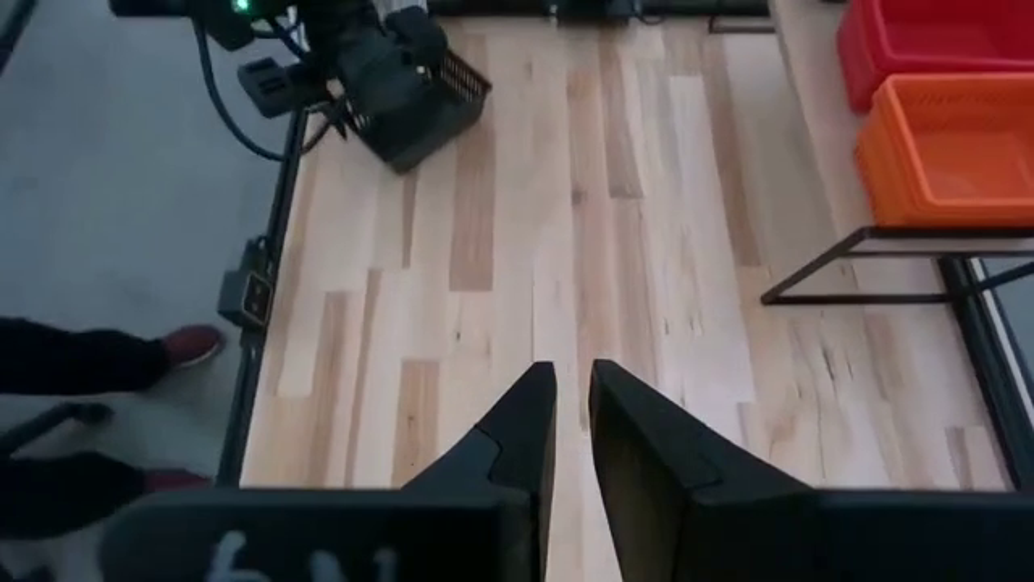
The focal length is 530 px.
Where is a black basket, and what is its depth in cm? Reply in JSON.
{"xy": [404, 136], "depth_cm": 59.1}
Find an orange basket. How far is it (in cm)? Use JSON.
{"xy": [945, 138], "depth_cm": 43.2}
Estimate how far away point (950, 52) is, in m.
0.472
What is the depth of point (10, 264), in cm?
151.6
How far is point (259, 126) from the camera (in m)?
1.706
